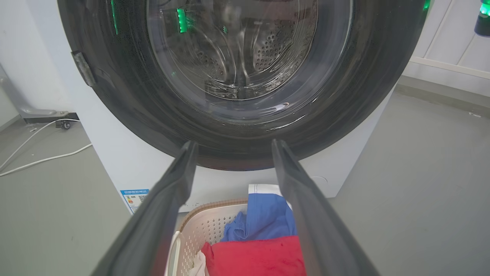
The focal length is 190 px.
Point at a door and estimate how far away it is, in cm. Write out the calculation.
Location: (363, 96)
Edge pixels: (88, 85), (394, 85)
Span in pixels = 394 − 88 = 306 px
Actual span ≈ 47.3 cm
Depth = focal length × actual span / span in pixels = 190 × 47.3 / 306 = 29.4 cm
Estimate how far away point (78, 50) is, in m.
0.236
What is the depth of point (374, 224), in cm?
54.4
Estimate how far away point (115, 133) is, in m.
0.351
